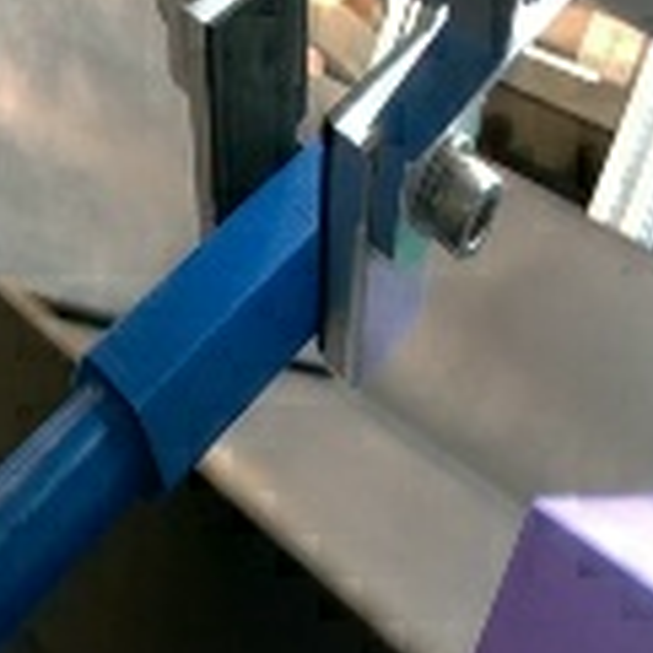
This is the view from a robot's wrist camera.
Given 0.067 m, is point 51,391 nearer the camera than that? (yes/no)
No.
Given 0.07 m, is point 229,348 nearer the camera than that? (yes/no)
No.
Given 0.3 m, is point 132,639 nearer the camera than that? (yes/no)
Yes.
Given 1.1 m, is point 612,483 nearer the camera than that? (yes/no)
Yes.
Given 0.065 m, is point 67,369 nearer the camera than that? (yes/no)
No.
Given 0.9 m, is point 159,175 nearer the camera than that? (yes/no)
Yes.
